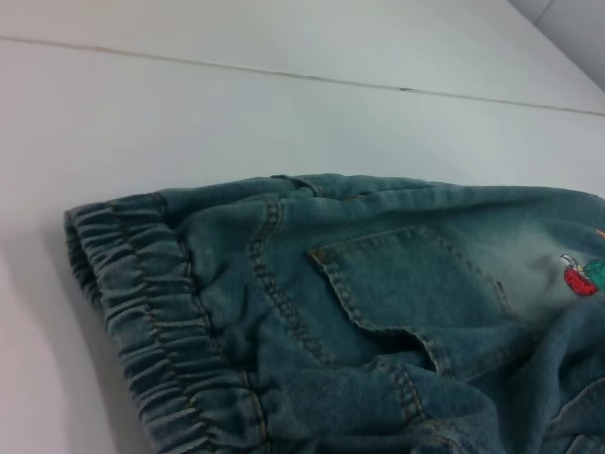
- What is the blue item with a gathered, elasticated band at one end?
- It is a denim garment, seemingly a pair of jeans or shorts with an elastic waistband.
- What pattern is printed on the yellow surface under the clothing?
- The surface under the clothing is white rather than yellow, and it is plain apart from a thin seam line.
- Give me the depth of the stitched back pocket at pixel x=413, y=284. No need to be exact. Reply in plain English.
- The camera sees the stitched back pocket at pixel x=413, y=284 at a depth of 0.36 m.
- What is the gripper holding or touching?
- No gripper can be seen in the photo, so nothing is seen being held or touched by it.
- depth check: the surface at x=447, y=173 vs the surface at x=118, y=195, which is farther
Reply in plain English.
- Between the surface at x=447, y=173 and the surface at x=118, y=195, the more distant from the lens is the surface at x=447, y=173.
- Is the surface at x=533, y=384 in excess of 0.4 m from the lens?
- no
